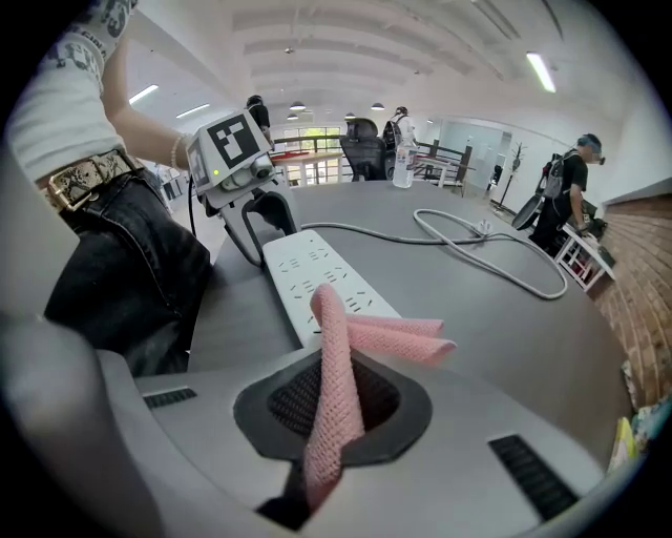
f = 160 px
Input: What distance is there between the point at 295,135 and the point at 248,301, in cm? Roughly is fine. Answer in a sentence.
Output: As the crow flies, the point at 295,135 to the point at 248,301 is 570 cm.
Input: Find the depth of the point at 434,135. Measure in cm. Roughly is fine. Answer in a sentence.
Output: Looking through the camera, the point at 434,135 is about 366 cm away.
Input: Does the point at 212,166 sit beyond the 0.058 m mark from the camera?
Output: Yes.
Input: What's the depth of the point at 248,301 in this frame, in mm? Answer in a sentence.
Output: Along the camera's viewing axis, the point at 248,301 is 181 mm out.
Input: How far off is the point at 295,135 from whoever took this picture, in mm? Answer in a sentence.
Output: The distance between the lens and the point at 295,135 is 3949 mm.
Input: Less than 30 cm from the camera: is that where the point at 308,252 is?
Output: Yes.
